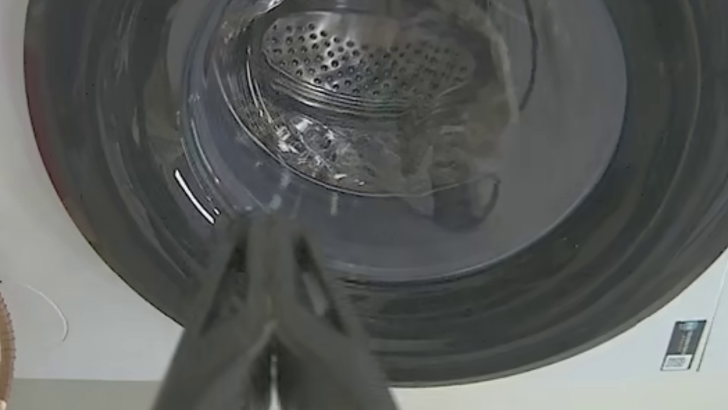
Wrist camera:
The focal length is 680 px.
In terms of distance from the camera, does the point at (532, 327) exceed the point at (50, 42)? Yes or no?
yes
If you stretched a string from the point at (50, 42) straight to the point at (492, 230), how long would it be? No need to be exact.
roughly 351 millimeters
Give me the range from the camera to the point at (181, 252). No need to be exact.
Close to 533 millimeters.
Depth of the point at (596, 280) from the viewer? No need to be exact.
About 528 millimeters from the camera.
Can you tell how far the point at (492, 230) is from the camera? No need to be exact.
Around 551 millimeters.
Please compute the straight-line distance between the point at (532, 327) and the point at (670, 261). No need to be exact.
~111 millimeters
At what distance from the camera does the point at (414, 57) appear? No need to be exact.
482 millimeters or so.
